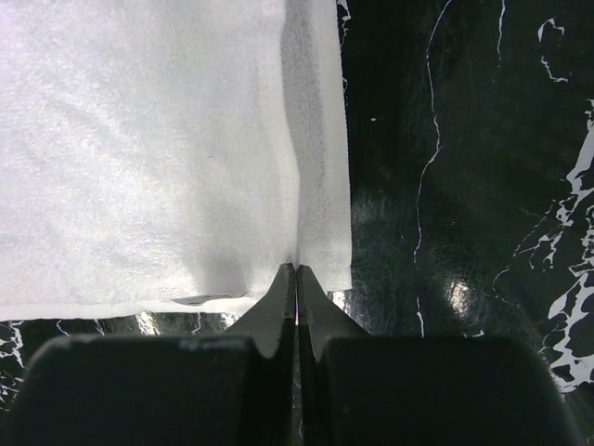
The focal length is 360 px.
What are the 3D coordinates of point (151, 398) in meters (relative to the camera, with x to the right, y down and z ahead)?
(-0.013, 0.015, 0.031)

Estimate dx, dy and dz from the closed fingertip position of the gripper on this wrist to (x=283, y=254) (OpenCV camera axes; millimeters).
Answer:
(-6, -7, 18)

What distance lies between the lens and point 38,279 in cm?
18.3

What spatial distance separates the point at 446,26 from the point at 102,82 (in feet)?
0.412

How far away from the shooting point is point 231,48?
126 mm

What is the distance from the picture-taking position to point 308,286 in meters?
0.118

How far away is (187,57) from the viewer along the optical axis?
0.421 ft

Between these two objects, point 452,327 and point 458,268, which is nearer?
point 458,268

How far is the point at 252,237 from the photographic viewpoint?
0.540ft

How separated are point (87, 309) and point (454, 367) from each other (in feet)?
0.695

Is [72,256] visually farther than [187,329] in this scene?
No

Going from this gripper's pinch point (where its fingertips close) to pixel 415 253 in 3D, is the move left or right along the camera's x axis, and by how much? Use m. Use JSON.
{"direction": "right", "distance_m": 0.055}

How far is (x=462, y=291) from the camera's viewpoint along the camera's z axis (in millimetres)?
179

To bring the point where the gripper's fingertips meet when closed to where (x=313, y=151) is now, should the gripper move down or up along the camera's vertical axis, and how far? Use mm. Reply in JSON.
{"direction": "up", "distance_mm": 49}

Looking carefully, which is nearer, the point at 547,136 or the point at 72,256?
the point at 547,136

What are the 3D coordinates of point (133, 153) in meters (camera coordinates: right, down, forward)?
(-0.068, -0.030, 0.147)

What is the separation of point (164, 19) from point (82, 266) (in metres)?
0.122

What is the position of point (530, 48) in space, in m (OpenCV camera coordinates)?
(0.079, -0.061, 0.123)

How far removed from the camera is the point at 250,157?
146mm

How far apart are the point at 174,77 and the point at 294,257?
3.49 inches

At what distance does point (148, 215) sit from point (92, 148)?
0.115 ft

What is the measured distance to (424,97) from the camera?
0.133 m

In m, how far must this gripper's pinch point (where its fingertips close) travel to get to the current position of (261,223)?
0.029

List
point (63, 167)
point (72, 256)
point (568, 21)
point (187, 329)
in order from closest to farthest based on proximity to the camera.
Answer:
point (568, 21) → point (63, 167) → point (72, 256) → point (187, 329)

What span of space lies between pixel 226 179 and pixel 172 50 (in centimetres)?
5.1

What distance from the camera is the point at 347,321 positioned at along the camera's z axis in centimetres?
9.0

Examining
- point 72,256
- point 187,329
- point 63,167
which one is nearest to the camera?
point 63,167
